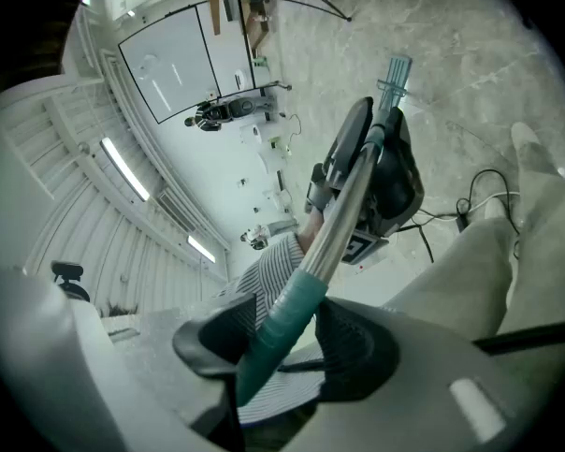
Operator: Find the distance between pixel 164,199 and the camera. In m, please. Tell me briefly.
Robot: 2.40m from the camera.
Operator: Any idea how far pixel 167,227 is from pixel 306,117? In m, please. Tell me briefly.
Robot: Straight line: 3.13m.
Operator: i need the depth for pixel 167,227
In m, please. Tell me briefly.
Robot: Roughly 2.48m from the viewpoint.
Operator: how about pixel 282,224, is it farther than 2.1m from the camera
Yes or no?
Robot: yes
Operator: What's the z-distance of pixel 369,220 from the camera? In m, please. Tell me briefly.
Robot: About 0.14m.
